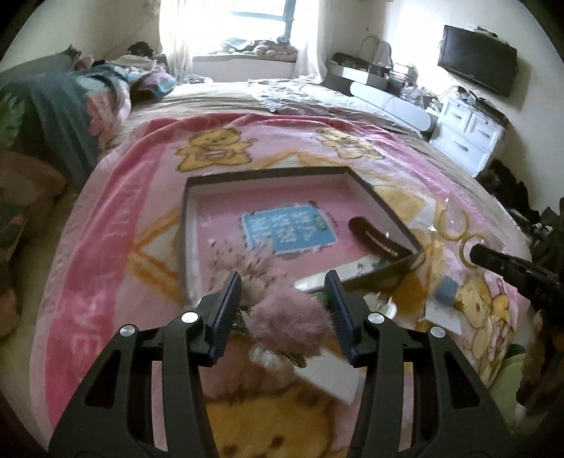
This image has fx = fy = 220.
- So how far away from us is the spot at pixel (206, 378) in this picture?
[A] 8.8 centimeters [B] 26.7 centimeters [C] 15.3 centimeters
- C
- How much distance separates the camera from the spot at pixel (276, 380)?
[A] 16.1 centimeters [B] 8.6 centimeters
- A
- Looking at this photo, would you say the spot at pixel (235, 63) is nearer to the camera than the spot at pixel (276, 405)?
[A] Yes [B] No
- B
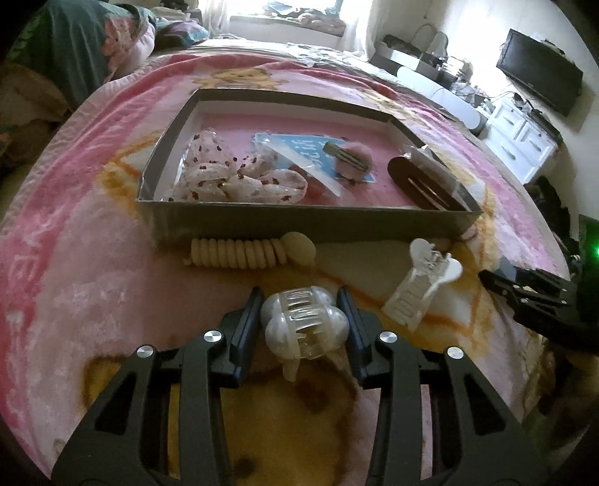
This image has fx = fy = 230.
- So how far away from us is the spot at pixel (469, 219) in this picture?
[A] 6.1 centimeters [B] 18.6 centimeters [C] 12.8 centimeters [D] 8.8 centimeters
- B
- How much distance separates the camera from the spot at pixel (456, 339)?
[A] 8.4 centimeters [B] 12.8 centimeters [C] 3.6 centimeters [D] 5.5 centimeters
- B
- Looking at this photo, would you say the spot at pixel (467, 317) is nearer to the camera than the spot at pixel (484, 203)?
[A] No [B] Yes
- B
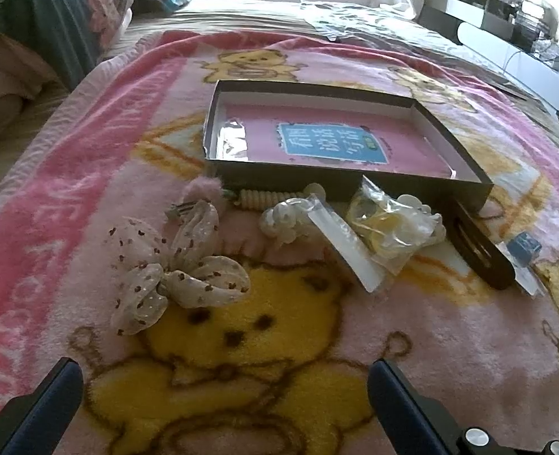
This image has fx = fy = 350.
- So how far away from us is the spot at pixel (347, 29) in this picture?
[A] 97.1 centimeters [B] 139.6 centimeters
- A
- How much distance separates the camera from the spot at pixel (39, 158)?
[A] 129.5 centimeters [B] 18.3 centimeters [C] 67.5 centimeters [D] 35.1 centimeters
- D
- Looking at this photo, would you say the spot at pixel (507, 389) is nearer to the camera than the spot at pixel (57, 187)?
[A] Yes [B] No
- A
